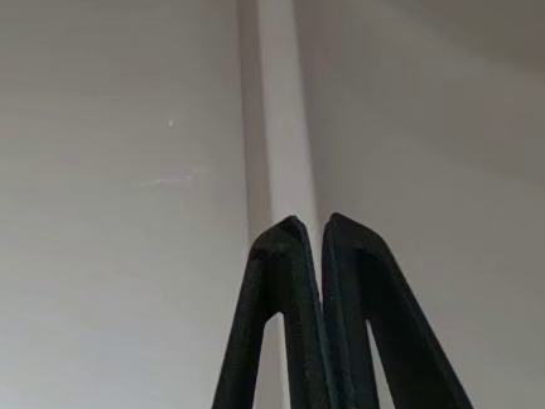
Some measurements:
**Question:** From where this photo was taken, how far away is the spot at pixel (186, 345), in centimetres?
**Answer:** 29.4 cm

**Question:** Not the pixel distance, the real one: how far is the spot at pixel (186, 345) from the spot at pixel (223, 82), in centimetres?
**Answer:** 14.8 cm

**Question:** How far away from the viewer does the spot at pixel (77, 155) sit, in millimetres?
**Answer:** 351 mm

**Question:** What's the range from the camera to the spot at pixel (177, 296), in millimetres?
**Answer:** 308 mm

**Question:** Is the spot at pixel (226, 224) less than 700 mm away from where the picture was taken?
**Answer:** yes

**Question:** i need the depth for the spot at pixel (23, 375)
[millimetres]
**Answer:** 278 mm

